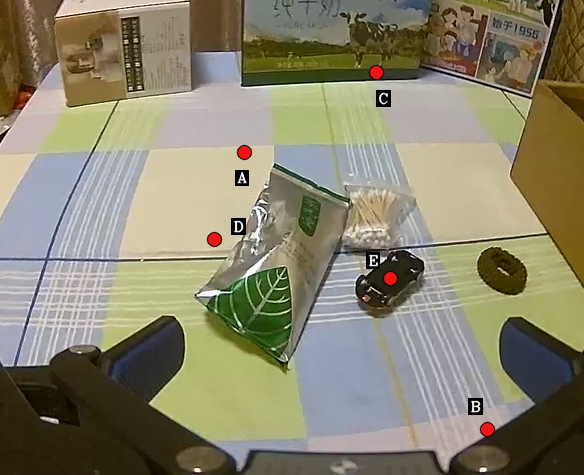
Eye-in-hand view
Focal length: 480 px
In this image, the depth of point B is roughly 12 inches.
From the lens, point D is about 17 inches away.
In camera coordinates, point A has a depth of 21 inches.
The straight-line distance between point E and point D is 6 inches.
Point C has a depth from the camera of 27 inches.
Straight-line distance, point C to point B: 21 inches.
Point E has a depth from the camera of 15 inches.
